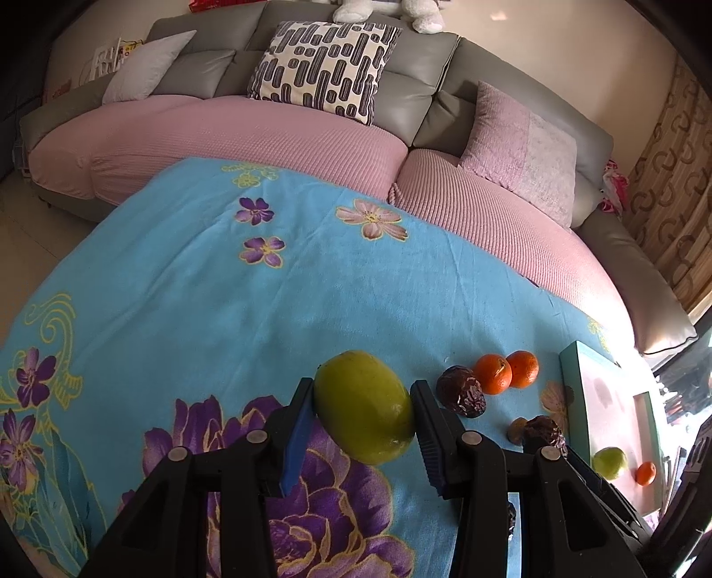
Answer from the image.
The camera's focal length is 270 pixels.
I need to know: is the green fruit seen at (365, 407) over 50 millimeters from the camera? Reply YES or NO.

YES

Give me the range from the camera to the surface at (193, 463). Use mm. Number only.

62

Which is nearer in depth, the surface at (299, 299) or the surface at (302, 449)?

surface at (302, 449)

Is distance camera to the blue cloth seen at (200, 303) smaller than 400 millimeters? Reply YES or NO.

YES

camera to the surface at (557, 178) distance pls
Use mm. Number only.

571

